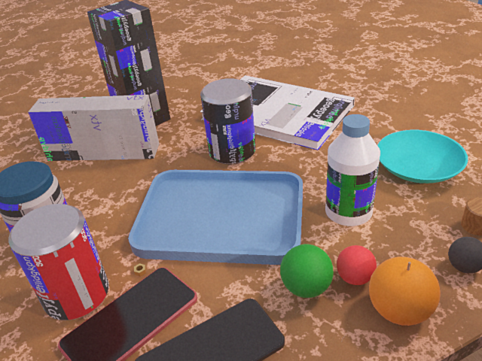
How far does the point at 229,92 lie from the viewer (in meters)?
0.669

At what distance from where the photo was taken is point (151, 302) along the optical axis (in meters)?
0.518

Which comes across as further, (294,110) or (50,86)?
(50,86)

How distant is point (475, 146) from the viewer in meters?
0.711

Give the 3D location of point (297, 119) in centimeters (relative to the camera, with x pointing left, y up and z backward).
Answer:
(-9.3, 9.9, -77.6)

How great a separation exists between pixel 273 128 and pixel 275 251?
0.254 metres

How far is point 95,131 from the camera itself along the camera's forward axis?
72.4 cm

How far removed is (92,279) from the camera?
503mm

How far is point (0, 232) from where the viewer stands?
25.16 inches

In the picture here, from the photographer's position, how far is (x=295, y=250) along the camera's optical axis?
0.500 meters

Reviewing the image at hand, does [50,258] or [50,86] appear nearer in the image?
[50,258]

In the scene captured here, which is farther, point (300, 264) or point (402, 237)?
point (402, 237)

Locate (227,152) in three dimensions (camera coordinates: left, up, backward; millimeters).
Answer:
(19, 42, -703)

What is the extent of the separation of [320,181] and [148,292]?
286mm

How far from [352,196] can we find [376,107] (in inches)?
12.06

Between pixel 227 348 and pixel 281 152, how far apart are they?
0.350m

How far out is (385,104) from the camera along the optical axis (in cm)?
82.7
